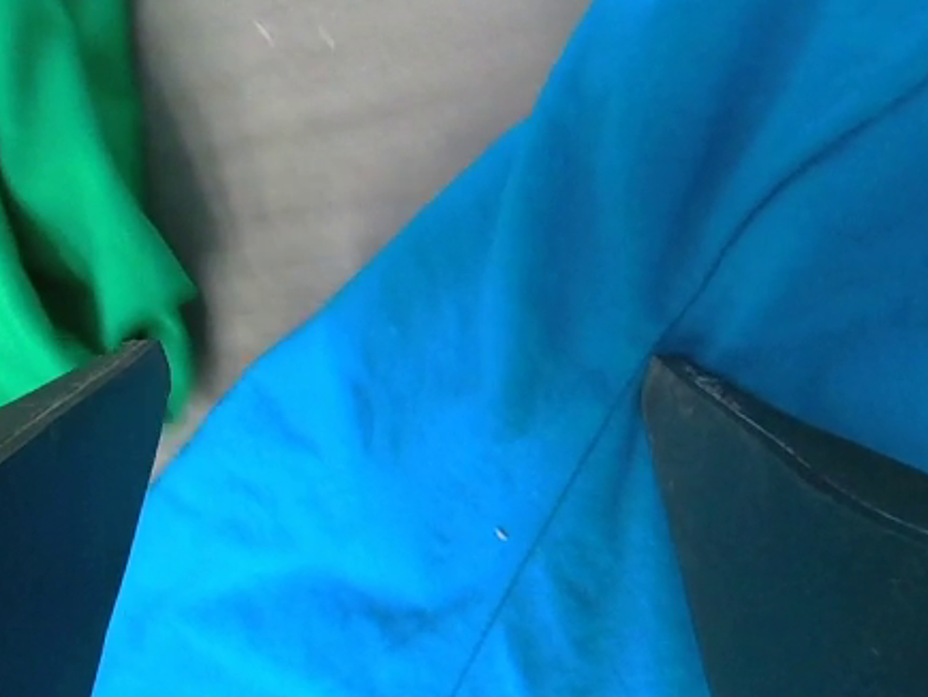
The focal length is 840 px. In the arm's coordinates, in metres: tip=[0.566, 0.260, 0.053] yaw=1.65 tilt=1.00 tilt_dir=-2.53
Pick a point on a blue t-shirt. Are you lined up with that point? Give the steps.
Blue t-shirt: pixel (800, 167)
Where the gripper would land, going straight down: (466, 354)
Gap right in the image: about 0.060 m
Gap up in the image: about 0.035 m
Image right, in the arm's axes = (cos(yaw), sin(yaw)) = (cos(1.65), sin(1.65)) = (-0.079, 0.997)
Image up, in the arm's axes = (-sin(yaw), cos(yaw)) = (-0.997, -0.079)
Move = gap right * image right + gap up * image up = 0.060 * (-0.079, 0.997) + 0.035 * (-0.997, -0.079) = (-0.040, 0.057) m
Target = tip + move = (0.566, 0.260) + (-0.040, 0.057) = (0.526, 0.317) m
Length of the move = sqrt((-0.040)^2 + 0.057^2) = 0.070 m
Lined up (within 0.02 m)? 0.070 >= 0.02, so no
